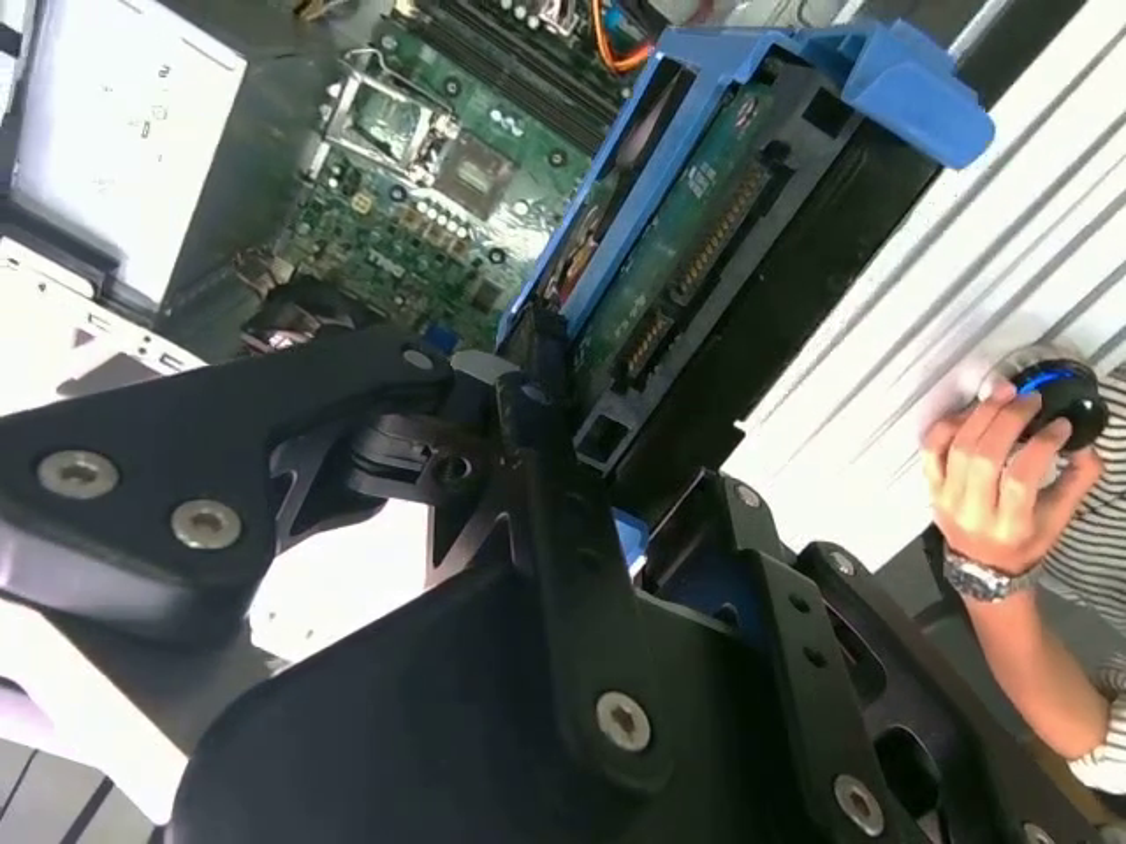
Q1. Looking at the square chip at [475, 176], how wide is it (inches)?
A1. 1.7

